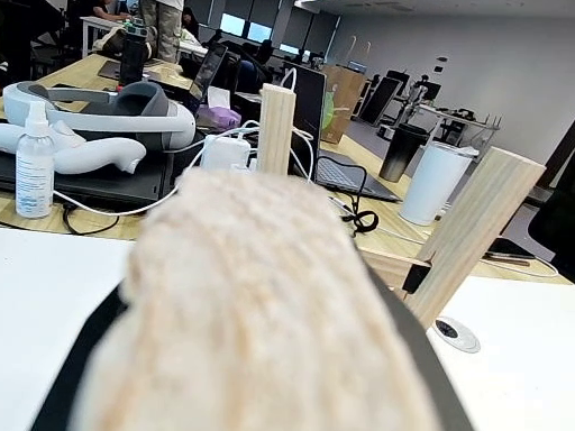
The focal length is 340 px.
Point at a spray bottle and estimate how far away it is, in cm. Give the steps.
Position in the image: (34, 168)
Edges: (34, 102), (34, 218)
Span in the image = 218 - 102 = 116 px
Real span: about 13.2 cm
Depth = focal length * real span / span in the image = 340 * 13.2 / 116 = 38.7 cm
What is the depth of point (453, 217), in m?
0.240
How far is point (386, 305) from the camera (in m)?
0.069
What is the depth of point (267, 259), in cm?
7.3
